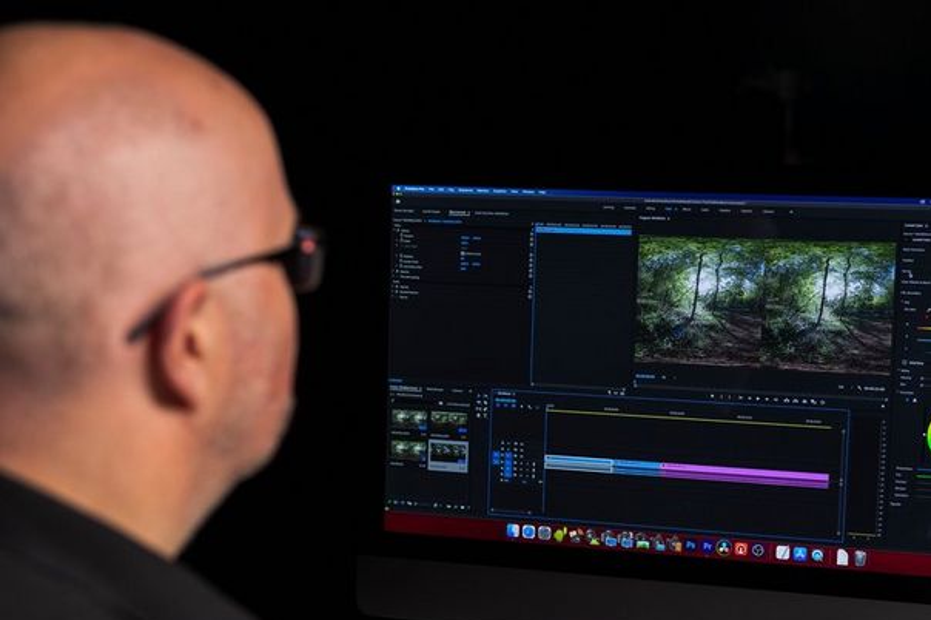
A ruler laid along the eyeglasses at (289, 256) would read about 0.15m.
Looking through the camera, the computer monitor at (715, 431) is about 2.08m away.
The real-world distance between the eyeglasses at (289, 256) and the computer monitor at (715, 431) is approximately 0.58m.
